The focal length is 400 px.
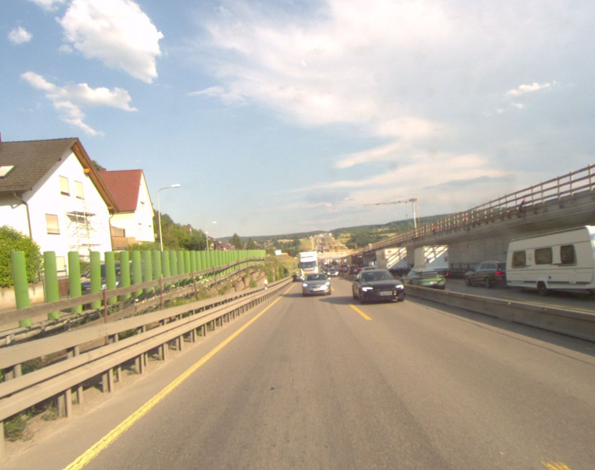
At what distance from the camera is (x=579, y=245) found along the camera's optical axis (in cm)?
1354

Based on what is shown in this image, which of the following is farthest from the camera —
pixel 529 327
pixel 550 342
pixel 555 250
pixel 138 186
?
pixel 138 186

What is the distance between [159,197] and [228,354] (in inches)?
1038

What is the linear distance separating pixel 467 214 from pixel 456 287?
14.8 metres

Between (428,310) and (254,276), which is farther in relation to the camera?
(254,276)

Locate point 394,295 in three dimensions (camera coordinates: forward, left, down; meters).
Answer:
(17.42, -4.34, 2.77)

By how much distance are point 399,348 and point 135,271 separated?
22.2ft

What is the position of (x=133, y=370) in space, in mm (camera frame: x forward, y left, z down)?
(6185, 2609, 2172)

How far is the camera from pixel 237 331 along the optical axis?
451 inches

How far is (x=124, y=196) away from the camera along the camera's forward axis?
152 ft

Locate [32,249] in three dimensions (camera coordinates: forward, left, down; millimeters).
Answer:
(17459, 11417, 720)

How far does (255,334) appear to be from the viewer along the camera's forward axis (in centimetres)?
1096

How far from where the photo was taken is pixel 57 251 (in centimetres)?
2626

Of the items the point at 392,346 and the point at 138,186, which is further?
the point at 138,186

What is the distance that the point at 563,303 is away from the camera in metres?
13.9

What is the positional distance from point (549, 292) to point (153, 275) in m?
14.6

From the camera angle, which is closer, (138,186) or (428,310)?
(428,310)

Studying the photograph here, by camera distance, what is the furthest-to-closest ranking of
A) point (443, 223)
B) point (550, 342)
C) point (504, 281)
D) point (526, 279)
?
point (443, 223) → point (504, 281) → point (526, 279) → point (550, 342)

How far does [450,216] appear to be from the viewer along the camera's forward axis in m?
42.0

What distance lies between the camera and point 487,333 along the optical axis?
911 cm

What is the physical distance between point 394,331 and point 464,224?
1224 inches

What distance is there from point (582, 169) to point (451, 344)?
19.3 metres

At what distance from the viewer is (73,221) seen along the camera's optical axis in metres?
28.6
